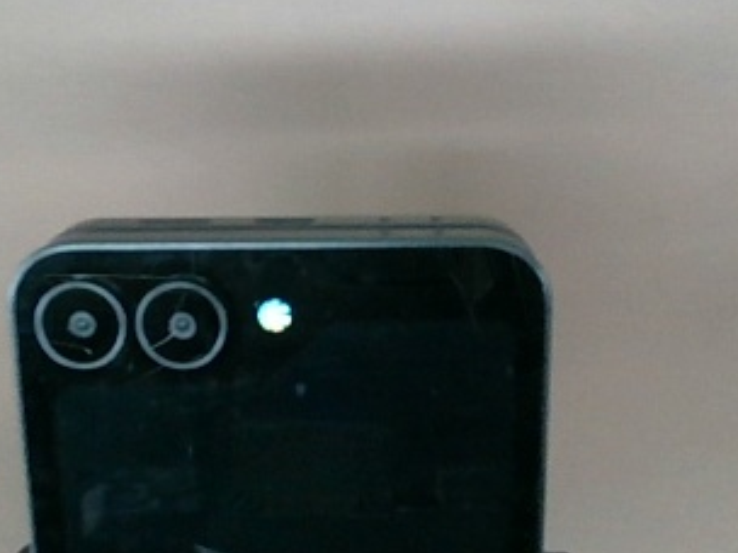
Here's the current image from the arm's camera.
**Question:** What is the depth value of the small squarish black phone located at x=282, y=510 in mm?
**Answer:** 131 millimetres

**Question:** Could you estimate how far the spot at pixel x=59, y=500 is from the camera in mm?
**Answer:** 130 millimetres

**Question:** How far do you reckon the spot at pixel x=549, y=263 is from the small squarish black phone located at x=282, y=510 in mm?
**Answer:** 240 millimetres

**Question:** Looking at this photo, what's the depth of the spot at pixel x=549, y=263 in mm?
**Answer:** 355 millimetres

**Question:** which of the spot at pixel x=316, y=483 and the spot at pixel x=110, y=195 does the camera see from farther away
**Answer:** the spot at pixel x=110, y=195

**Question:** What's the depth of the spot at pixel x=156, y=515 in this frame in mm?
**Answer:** 131 millimetres

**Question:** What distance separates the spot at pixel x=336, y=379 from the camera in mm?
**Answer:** 126 millimetres

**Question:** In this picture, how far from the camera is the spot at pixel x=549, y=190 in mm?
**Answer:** 344 millimetres

